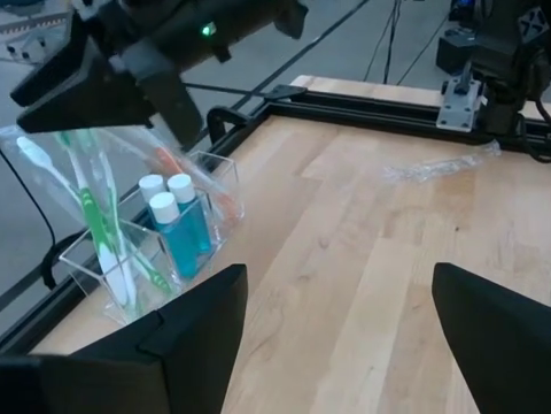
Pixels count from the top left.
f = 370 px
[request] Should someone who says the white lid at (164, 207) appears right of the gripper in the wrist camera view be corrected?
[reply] yes
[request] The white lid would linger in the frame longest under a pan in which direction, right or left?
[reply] left
